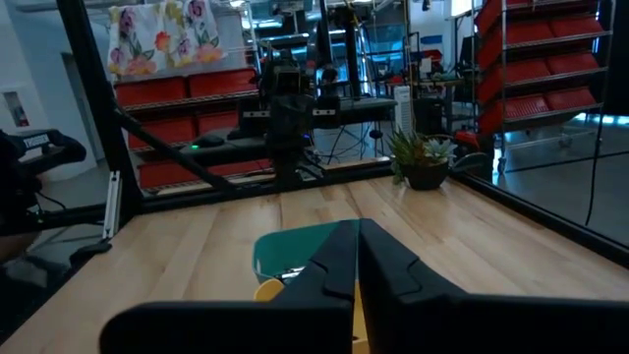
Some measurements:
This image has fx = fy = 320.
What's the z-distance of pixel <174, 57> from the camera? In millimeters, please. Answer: Seen from the camera, pixel <174, 57> lies at a depth of 2319 mm.
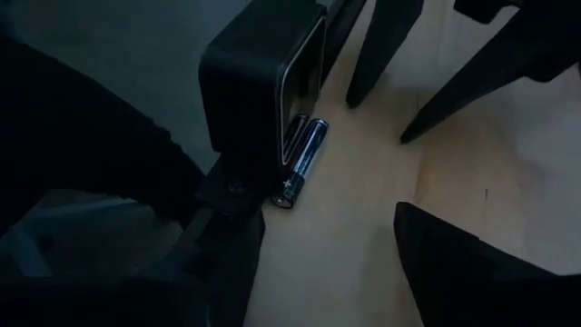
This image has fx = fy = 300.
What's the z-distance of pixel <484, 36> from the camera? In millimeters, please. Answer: Seen from the camera, pixel <484, 36> lies at a depth of 188 mm.
